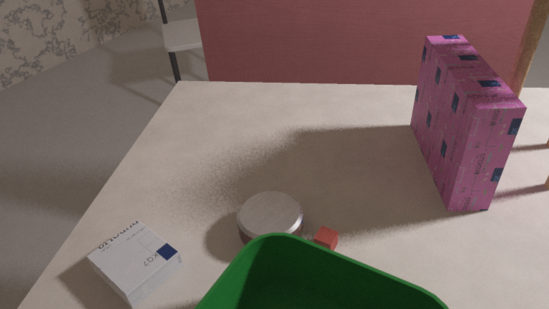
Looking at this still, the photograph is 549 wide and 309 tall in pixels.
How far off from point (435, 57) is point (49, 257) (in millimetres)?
1707

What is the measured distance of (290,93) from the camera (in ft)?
2.651

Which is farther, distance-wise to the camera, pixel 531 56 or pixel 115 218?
pixel 115 218

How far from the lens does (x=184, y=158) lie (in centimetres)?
66.2

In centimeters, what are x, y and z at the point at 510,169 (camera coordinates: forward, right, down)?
(58.7, 36.0, 2.2)

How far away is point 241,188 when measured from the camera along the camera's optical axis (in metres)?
0.595

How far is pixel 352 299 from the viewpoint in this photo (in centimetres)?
41.4

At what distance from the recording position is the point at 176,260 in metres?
0.479

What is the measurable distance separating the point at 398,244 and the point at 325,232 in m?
0.096

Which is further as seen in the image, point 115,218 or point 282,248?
point 115,218

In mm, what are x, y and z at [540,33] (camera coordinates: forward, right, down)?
(449, 313, -142)

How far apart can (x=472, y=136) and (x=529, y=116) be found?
0.335 m

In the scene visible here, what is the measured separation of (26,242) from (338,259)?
1790 millimetres

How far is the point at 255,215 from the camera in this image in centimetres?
50.2

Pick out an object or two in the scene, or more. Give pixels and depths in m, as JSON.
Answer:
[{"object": "block", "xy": [326, 238], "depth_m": 0.482}, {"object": "box", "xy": [463, 122], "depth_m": 0.464}, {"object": "can", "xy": [269, 215], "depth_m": 0.501}]

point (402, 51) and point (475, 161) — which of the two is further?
point (402, 51)

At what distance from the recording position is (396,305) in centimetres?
38.1

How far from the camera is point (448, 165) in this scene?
520mm
